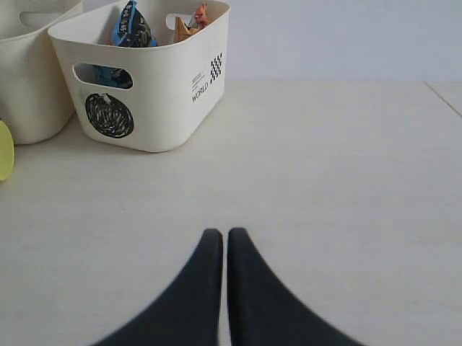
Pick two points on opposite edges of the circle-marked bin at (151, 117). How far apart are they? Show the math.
True span ≈ 22.9 cm
Edges: (65, 76), (224, 76)
Apparent span = 224 - 65 = 159 px
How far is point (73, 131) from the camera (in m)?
0.513
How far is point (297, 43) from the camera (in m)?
0.625
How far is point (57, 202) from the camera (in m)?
0.391
